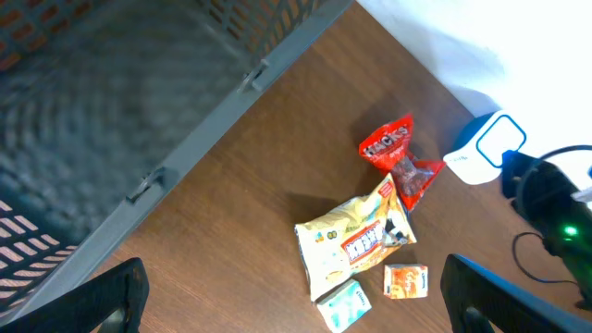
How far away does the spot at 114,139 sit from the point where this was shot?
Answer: 40.6 centimeters.
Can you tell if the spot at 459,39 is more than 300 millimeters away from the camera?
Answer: Yes.
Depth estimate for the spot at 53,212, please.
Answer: 37.5 centimeters.
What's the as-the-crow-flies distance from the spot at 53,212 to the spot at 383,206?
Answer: 47.6 centimeters.
